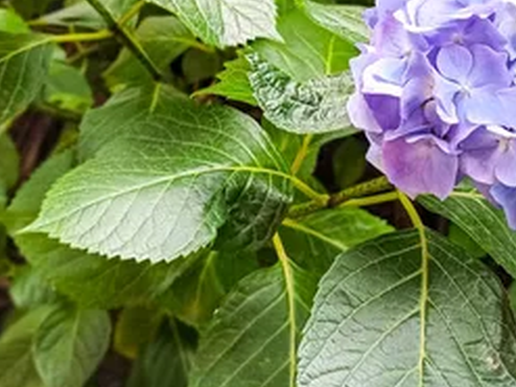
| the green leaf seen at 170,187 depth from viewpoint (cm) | 51.6 |
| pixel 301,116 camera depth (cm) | 51.4 |
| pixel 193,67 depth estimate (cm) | 74.9 |
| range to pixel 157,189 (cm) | 51.4 |
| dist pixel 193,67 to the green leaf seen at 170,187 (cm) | 23.8 |
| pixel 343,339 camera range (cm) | 48.7 |
